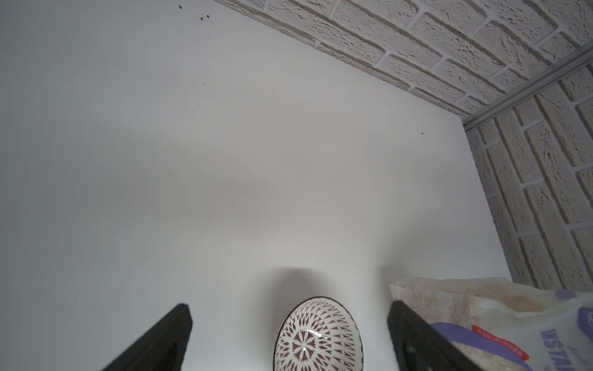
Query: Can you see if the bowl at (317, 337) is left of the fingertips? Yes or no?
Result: No
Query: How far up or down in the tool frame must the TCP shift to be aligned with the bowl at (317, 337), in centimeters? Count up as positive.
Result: -19.2
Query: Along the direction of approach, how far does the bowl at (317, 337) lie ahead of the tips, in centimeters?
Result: 9.6
